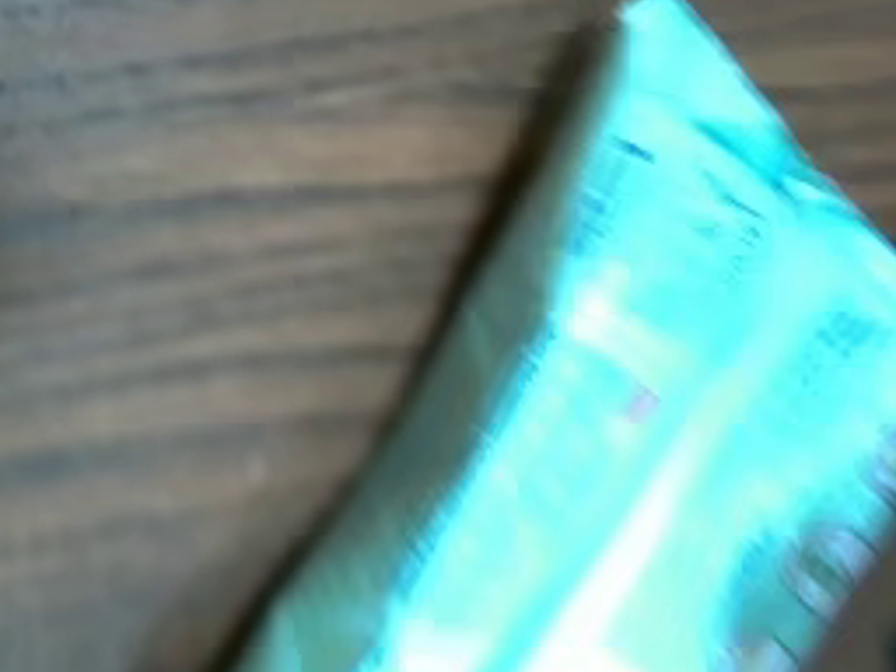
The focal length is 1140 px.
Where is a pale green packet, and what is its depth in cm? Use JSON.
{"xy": [600, 540], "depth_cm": 15.1}
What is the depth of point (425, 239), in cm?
15.8
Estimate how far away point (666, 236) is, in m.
0.145
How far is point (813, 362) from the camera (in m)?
0.155
